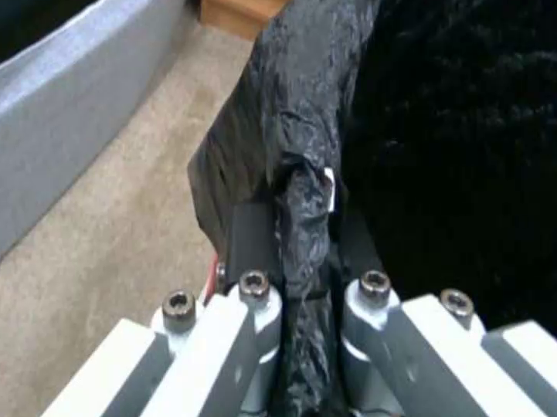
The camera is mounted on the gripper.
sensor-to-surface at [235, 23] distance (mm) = 913
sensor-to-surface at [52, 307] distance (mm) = 493
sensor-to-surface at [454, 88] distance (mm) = 188
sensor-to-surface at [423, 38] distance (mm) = 174
